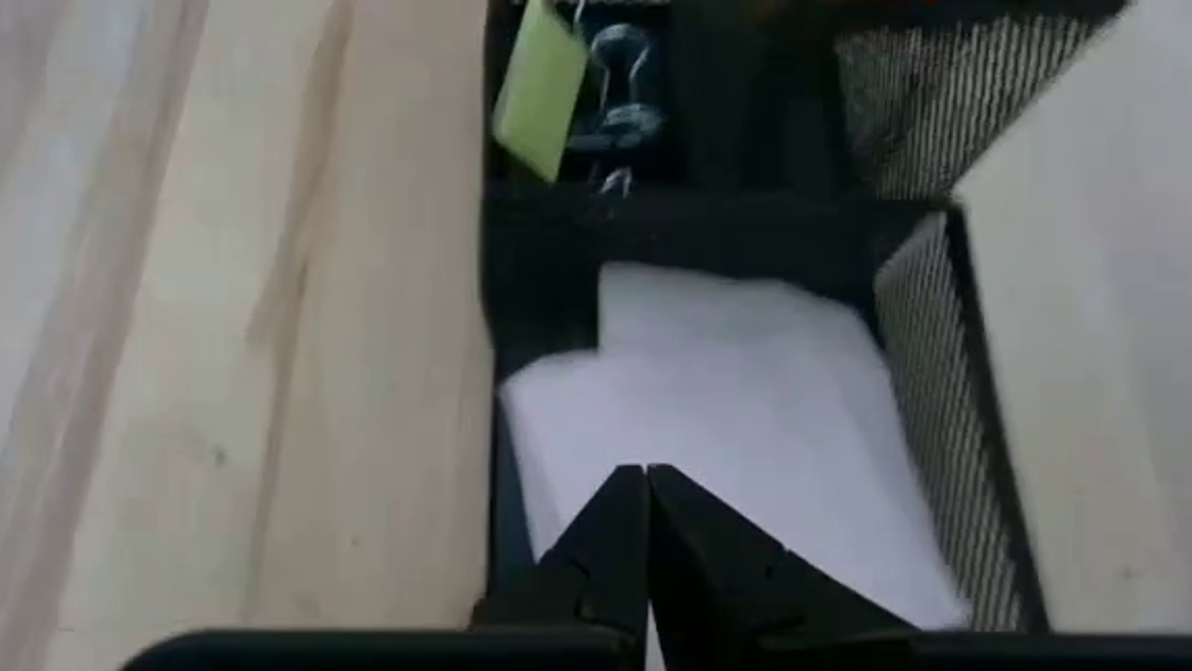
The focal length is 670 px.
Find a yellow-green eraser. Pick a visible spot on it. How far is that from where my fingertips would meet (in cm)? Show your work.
Where the fingertips would meet: at (640, 490), depth: about 10.9 cm
Yellow-green eraser: at (547, 63), depth: about 18.0 cm
Ahead = object depth - fingertip depth = 18.0 - 10.9 = 7.1 cm
Right of the fingertips: about -1.8 cm
Down from the fingertips: about -10.3 cm
Straight-line distance = sqrt(ahead^2 + right^2 + down^2) = sqrt(7.1^2 + (-1.8)^2 + (-10.3)^2) = 12.6 cm
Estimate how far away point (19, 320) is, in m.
0.18
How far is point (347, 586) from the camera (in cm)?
16.1
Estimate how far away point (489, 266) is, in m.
0.18
